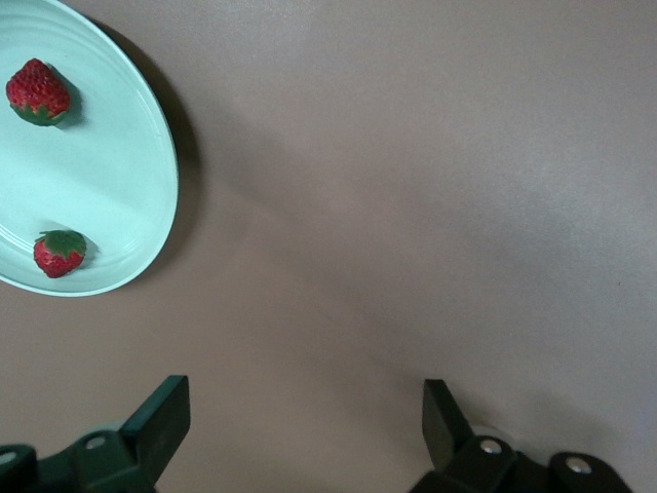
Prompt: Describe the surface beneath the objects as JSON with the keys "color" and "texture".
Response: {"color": "greyish beige", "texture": "smooth"}

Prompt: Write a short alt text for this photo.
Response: Two strawberries sit on a pale green plate at the upper left, with black gripper fingers at the bottom edge.

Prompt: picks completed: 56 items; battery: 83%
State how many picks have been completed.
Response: 56 items

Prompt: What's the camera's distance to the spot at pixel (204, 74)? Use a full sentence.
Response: From the viewpoint of this photo, the spot at pixel (204, 74) is 25.5cm away.

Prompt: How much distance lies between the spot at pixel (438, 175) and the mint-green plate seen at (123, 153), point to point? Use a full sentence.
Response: Going straight from the spot at pixel (438, 175) to the mint-green plate seen at (123, 153) covers 21.6cm.

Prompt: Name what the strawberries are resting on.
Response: a mint-green plate

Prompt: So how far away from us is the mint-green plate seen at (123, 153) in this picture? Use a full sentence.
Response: The camera depth at the mint-green plate seen at (123, 153) is 27.3cm.

